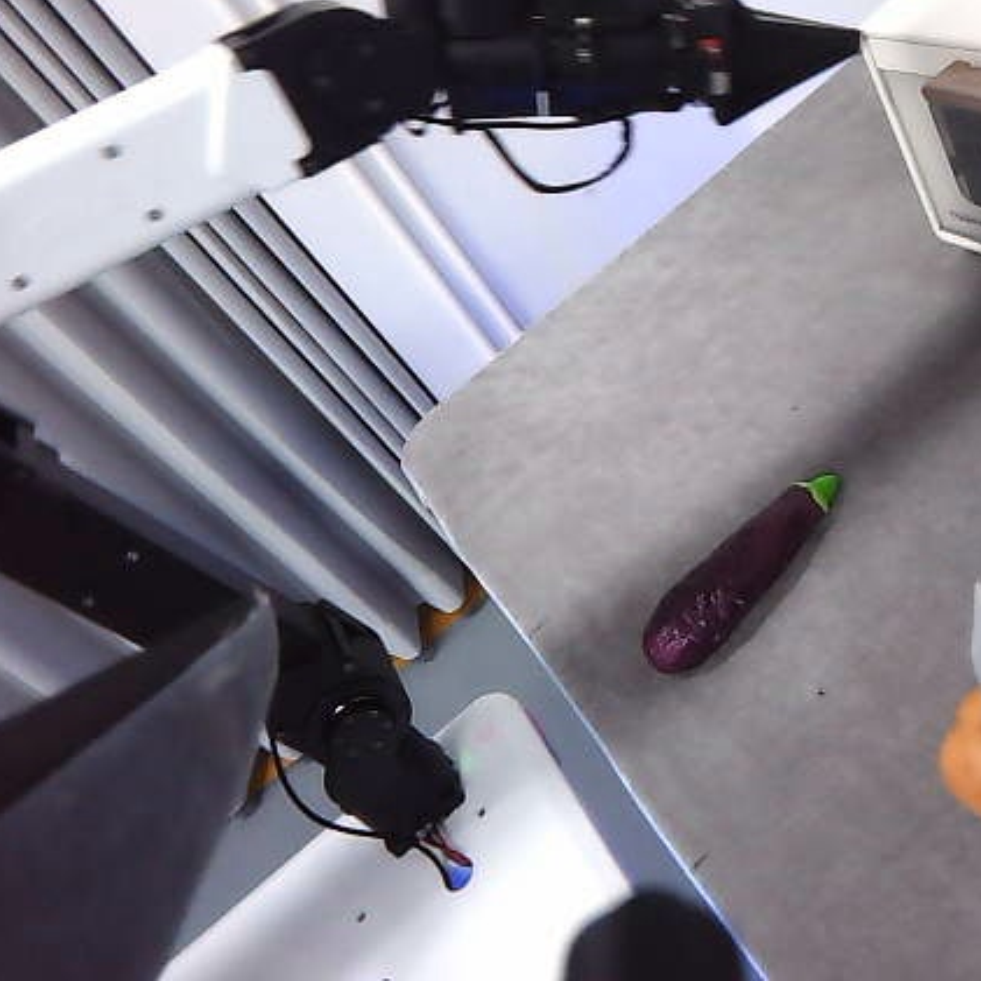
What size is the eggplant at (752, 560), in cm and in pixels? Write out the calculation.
Actual size ≈ 17.0 cm
Opposite edges: (651, 662), (837, 476)
Size in pixels = √((837 − 651)² + (662 − 476)²) = 263 px
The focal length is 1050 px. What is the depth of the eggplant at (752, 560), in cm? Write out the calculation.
Depth = focal length × actual size / size in pixels = 1050 × 17.0 / 263 = 67.9 cm
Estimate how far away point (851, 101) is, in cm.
100.3
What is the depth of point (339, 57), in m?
0.439
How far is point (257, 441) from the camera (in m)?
1.572
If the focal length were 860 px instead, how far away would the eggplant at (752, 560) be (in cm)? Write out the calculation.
Depth = focal length × actual size / size in pixels = 860 × 17.0 / 263 = 55.6 cm
